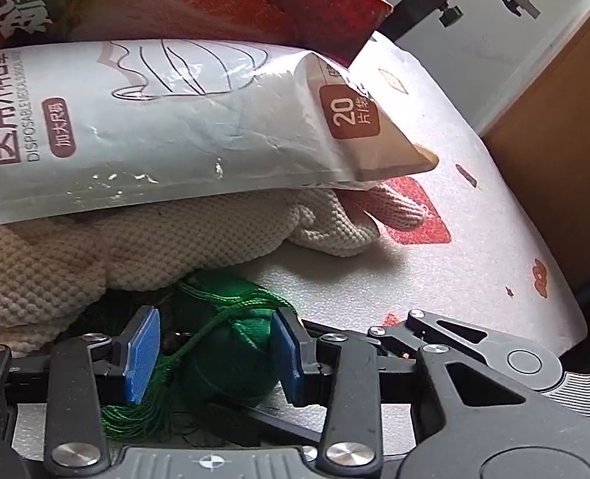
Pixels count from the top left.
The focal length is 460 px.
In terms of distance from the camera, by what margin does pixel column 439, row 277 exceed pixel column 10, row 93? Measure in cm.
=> From the camera, pixel column 439, row 277 is more distant than pixel column 10, row 93 by 22.2 centimeters.
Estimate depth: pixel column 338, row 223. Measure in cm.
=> From the viewpoint of this photo, pixel column 338, row 223 is 29.1 centimeters away.
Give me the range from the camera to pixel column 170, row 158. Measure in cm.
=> As far as I can tell, pixel column 170, row 158 is 16.7 centimeters from the camera.
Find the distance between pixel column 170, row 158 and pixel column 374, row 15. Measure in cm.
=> Taking depth into account, pixel column 170, row 158 and pixel column 374, row 15 are 23.0 centimeters apart.
